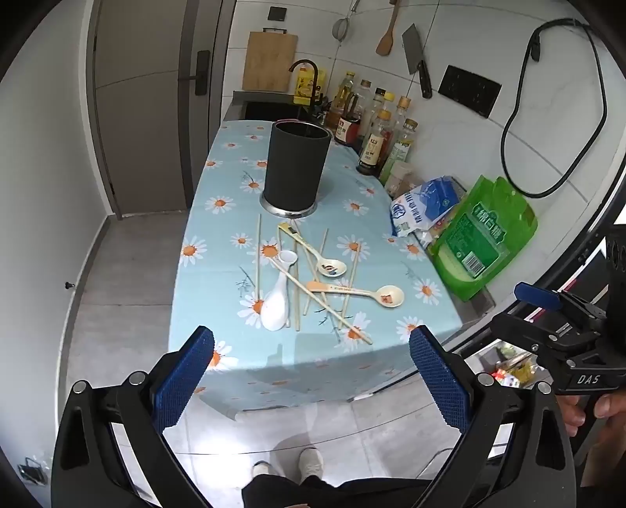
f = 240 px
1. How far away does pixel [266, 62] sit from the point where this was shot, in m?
0.944 metres
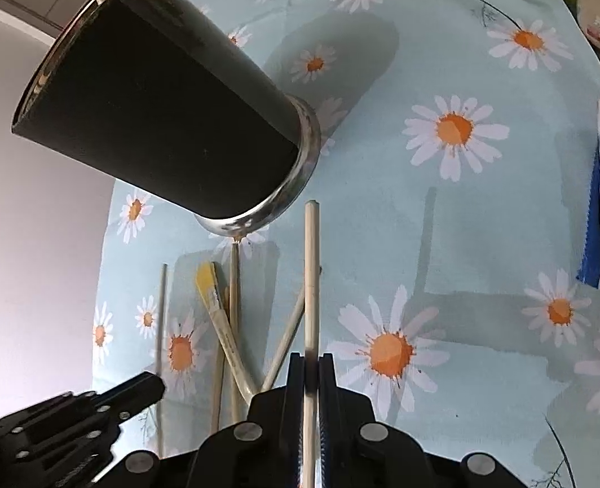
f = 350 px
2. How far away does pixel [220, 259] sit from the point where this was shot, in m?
0.243 metres
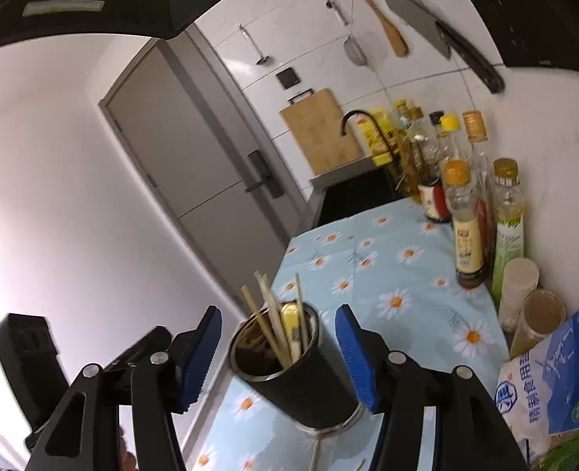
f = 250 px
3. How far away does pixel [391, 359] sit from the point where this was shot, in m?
0.075 metres
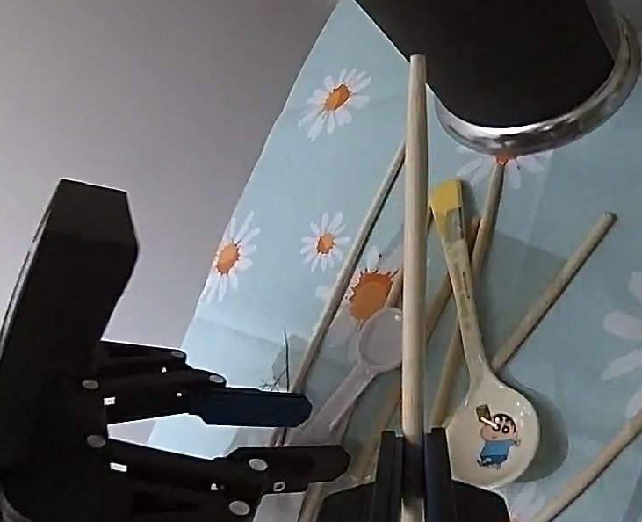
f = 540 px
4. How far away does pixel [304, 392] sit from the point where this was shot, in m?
0.280 metres
